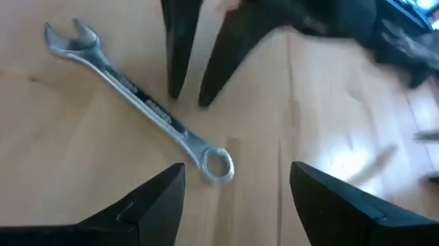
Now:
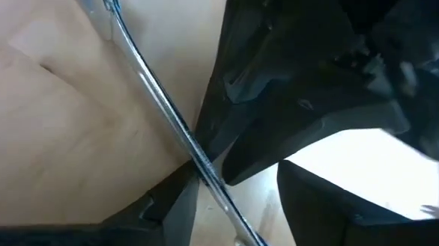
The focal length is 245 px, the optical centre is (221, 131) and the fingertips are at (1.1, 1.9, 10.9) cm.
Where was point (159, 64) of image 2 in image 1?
[124, 65]
